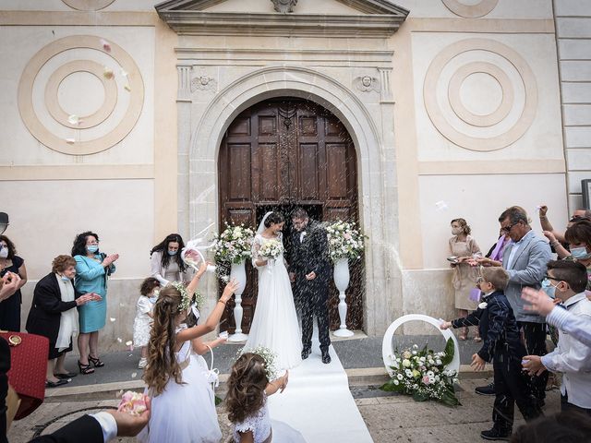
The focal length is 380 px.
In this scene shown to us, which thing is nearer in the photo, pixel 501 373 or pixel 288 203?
pixel 501 373

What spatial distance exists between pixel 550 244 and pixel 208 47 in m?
6.24

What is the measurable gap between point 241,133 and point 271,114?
69 centimetres

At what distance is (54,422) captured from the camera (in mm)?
4016

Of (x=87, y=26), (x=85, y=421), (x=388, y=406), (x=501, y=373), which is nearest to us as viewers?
(x=85, y=421)

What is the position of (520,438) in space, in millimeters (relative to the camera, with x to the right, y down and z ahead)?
(601, 581, 1025)

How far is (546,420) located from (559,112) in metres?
8.07

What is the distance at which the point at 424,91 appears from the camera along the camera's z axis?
7.18m

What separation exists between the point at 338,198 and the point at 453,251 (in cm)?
228

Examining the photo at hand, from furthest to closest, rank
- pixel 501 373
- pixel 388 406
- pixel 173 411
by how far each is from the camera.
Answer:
pixel 388 406
pixel 501 373
pixel 173 411

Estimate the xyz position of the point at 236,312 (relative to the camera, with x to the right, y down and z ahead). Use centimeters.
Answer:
(-101, 156, 659)

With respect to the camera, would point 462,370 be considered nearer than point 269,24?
Yes

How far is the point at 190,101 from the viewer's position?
22.5 feet

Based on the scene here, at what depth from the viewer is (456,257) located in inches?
249

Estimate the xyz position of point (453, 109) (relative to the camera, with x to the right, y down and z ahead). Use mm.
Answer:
(2981, -2112, 7219)

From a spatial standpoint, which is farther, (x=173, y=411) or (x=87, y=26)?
(x=87, y=26)

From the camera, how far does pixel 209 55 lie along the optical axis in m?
6.94

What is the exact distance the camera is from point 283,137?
7.41m

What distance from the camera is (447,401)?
4.22 metres

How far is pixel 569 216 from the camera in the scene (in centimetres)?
715

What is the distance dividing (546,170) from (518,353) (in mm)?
5087

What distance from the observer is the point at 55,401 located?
14.9ft

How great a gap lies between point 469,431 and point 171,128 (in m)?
6.21
